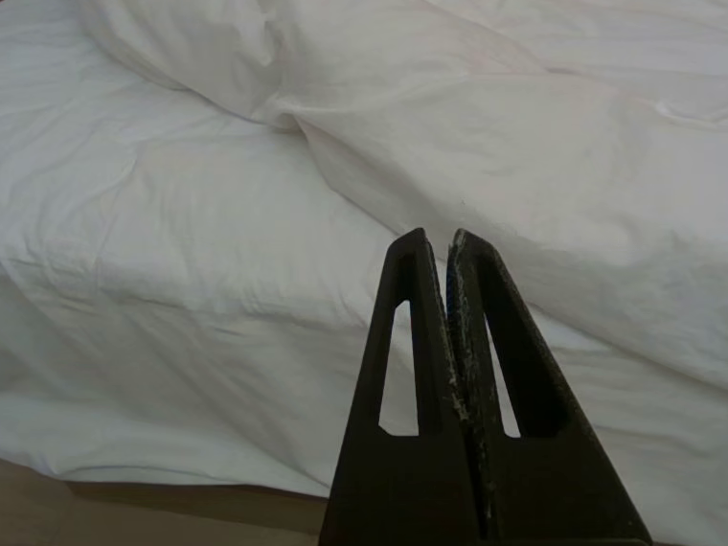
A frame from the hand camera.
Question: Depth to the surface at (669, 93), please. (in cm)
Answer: I'd say 48.8 cm.

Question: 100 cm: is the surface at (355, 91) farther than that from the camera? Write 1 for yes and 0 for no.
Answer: 0

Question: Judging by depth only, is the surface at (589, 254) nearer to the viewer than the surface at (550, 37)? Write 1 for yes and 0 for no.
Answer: 1

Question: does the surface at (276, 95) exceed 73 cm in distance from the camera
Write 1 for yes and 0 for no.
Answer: 0

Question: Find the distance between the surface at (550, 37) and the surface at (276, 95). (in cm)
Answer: It comes to 26.3 cm.

